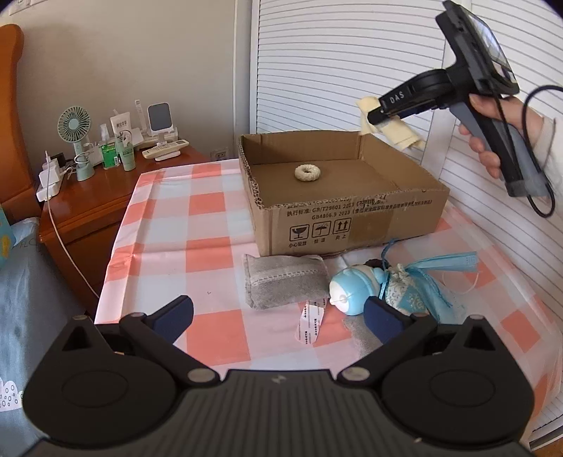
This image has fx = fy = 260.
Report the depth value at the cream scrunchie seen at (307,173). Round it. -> 41cm
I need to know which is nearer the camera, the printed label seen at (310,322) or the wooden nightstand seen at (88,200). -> the printed label
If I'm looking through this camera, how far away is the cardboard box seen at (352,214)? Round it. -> 27cm
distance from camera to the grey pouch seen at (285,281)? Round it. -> 25cm
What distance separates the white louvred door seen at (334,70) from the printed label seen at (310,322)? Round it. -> 67cm
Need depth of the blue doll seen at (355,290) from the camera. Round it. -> 22cm
